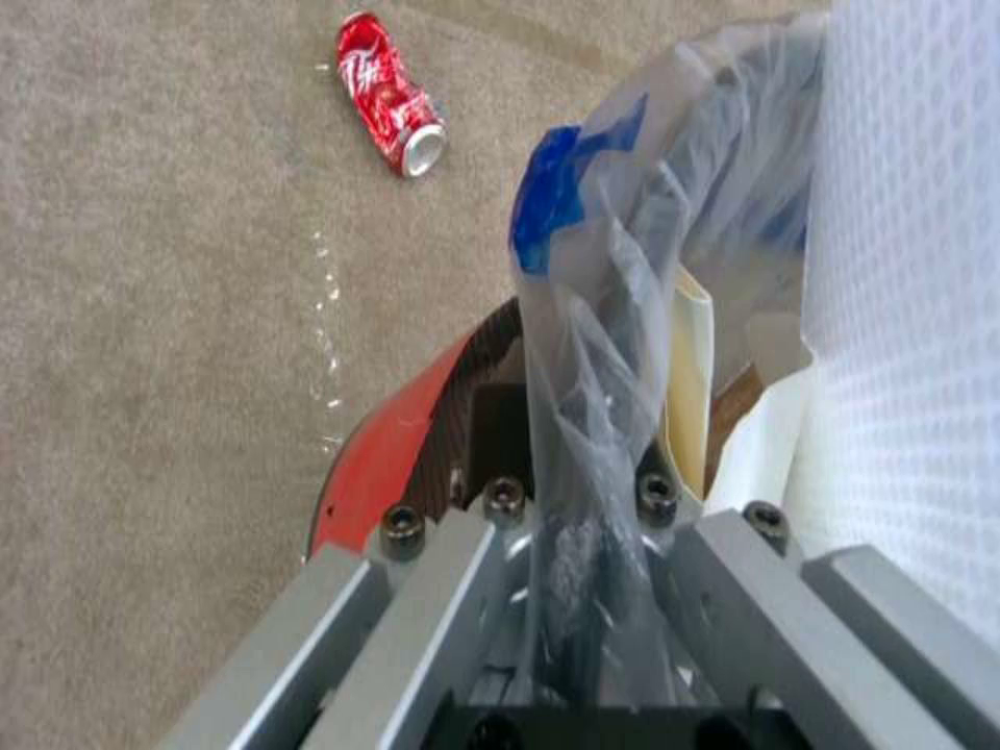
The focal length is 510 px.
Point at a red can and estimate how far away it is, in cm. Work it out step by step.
Position in the image: (390, 93)
Endpoints: (357, 113), (410, 80)
Size in the image = sqrt((410 - 357)**2 + (113 - 80)**2) = 62 px
Actual size ~ 6.1 cm
Depth = focal length * actual size / size in the image = 510 * 6.1 / 62 = 50.2 cm
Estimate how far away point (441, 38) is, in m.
0.624
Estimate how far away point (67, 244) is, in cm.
39.9
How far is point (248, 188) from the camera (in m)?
0.471
